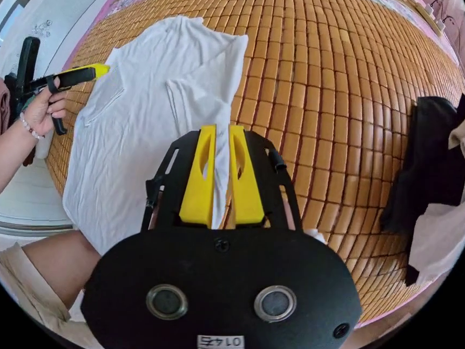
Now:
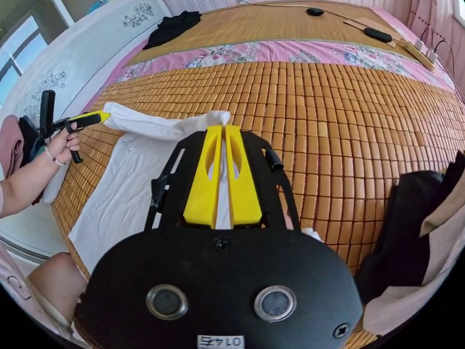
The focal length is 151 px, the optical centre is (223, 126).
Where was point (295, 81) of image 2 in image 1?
out of view
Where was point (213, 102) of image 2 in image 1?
[223, 7]
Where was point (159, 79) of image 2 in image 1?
out of view
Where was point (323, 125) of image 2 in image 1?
[344, 32]
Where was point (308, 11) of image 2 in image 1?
out of view
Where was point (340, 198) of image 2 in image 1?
[369, 98]
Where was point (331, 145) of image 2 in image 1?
[354, 50]
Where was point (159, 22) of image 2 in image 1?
out of view
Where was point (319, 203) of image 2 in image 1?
[350, 99]
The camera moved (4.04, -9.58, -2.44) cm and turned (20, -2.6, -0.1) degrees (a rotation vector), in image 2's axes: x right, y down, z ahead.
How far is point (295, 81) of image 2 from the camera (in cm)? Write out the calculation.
In image 1: out of view, so can't triangulate
Depth by eye ≈ 34.5 cm
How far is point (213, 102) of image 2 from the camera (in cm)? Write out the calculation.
In image 1: (223, 7)
Lens distortion: too large to triangulate
Depth by eye ≈ 38.3 cm
